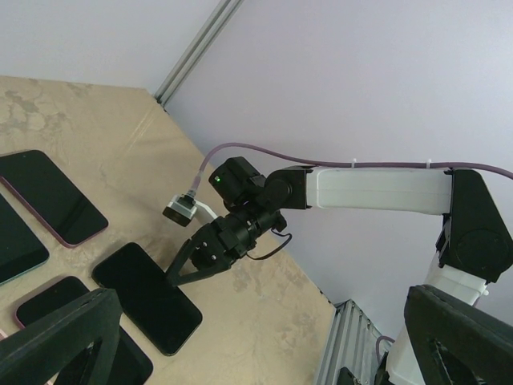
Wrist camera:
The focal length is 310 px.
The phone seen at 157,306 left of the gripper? Yes
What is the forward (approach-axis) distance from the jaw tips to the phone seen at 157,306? Approximately 23.3 cm.
